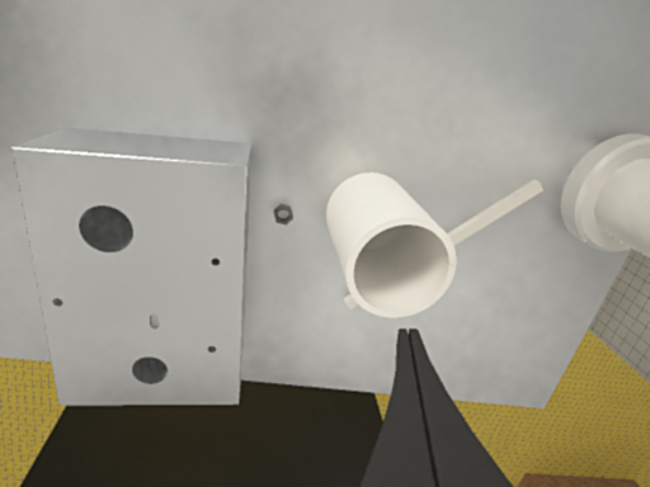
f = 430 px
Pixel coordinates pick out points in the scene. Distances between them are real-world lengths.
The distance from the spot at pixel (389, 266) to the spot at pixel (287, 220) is 8.0 cm.
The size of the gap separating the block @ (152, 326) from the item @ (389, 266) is 5.7 cm.
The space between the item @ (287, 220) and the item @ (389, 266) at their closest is 2.5 cm.
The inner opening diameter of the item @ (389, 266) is 5.5 cm.
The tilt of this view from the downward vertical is 25°.
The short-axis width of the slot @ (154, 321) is 0.5 cm.
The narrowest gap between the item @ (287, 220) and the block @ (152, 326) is 1.8 cm.
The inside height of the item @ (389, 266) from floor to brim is 8.6 cm.
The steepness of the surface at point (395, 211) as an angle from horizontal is 90°.
